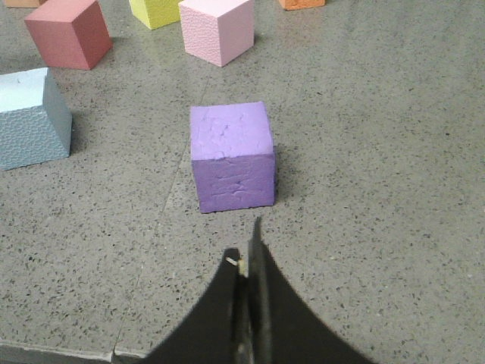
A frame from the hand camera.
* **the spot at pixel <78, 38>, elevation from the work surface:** 1.5 inches
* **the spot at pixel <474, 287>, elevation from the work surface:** 0.0 inches
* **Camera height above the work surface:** 9.3 inches
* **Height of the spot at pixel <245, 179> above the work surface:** 1.4 inches
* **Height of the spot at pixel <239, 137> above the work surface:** 2.3 inches
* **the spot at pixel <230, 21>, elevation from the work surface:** 1.9 inches
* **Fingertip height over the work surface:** 5.1 inches
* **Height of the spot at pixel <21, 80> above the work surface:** 2.3 inches
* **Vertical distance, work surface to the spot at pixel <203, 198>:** 0.8 inches
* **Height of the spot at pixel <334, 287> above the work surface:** 0.0 inches
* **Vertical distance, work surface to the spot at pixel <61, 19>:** 2.3 inches
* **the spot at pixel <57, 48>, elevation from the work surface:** 1.0 inches
